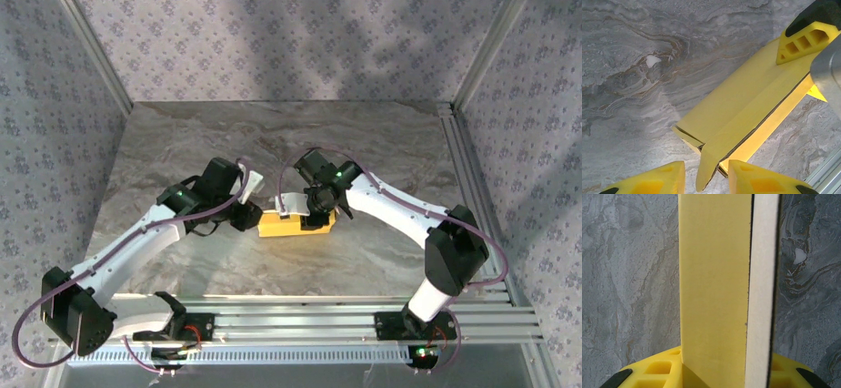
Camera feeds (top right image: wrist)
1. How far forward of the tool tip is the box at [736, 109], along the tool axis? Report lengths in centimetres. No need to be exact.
5 centimetres
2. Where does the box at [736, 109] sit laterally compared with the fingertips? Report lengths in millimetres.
right 23 millimetres
